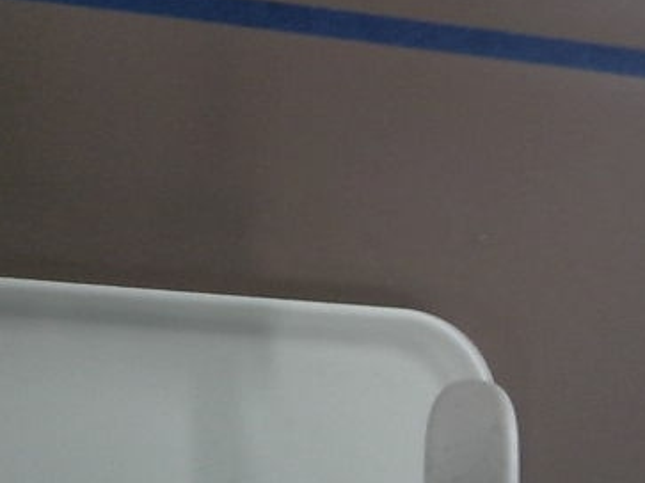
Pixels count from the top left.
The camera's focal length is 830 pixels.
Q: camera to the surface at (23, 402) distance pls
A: ~26.0 cm
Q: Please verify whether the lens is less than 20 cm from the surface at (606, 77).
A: No
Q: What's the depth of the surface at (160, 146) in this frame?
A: ~27.2 cm
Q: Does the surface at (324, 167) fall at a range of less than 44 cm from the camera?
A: Yes
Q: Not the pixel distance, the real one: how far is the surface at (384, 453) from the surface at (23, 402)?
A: ~11.0 cm
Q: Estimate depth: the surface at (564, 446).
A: ~26.7 cm
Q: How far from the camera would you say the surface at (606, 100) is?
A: ~27.8 cm
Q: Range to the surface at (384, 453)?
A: ~26.2 cm
